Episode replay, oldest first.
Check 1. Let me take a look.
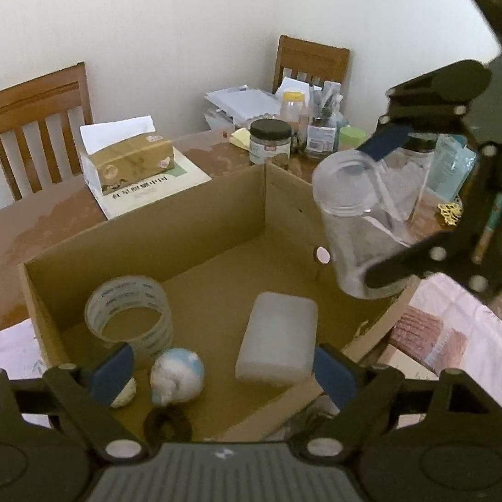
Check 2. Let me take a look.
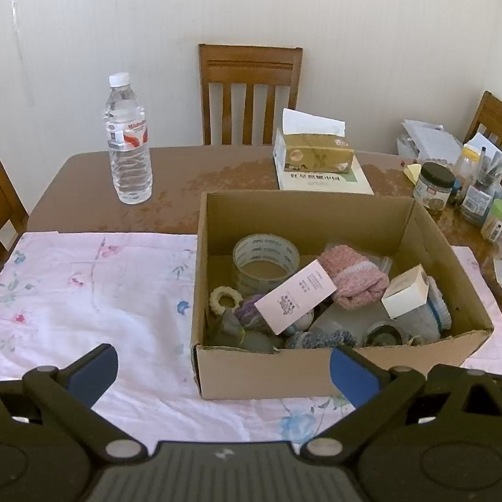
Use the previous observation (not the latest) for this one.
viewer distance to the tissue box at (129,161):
49 centimetres.
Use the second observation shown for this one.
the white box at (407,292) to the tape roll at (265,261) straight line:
21 centimetres.
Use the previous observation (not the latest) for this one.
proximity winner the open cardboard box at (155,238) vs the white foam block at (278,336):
The white foam block.
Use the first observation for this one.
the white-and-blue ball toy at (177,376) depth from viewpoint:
26 centimetres.
